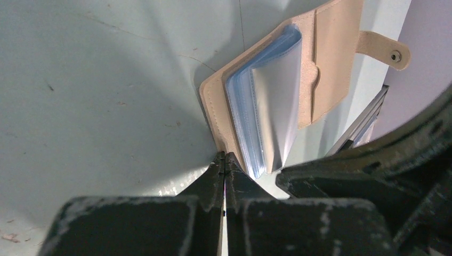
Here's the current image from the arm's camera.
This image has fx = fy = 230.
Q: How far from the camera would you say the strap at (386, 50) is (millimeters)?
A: 195mm.
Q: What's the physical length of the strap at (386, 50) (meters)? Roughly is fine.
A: 0.05m.
